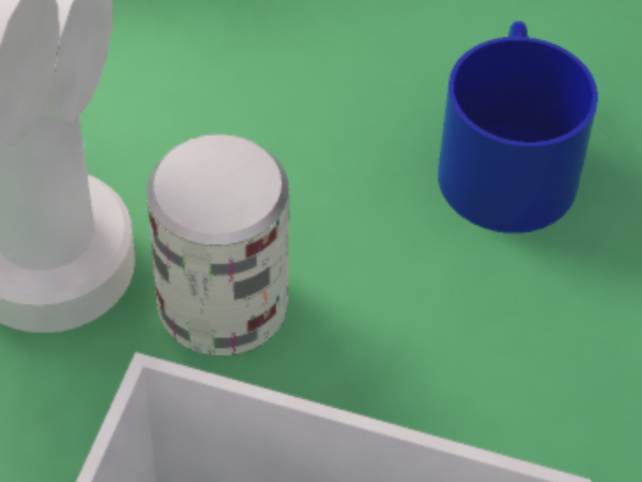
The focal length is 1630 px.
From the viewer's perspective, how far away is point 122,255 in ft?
2.974

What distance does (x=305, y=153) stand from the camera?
3.272ft

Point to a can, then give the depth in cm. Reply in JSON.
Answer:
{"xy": [220, 243], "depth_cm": 82.0}

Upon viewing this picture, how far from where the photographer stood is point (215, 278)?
33.19 inches

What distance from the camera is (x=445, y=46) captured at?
1.055 meters

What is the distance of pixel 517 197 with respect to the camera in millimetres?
937

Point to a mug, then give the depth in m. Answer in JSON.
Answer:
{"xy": [521, 108], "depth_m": 0.996}

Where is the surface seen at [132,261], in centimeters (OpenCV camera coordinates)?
(-10.8, 1.2, 92.9)

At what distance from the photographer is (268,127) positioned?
1.010m

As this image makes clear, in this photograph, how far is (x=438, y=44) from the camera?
105.6 centimetres

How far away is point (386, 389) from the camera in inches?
35.25
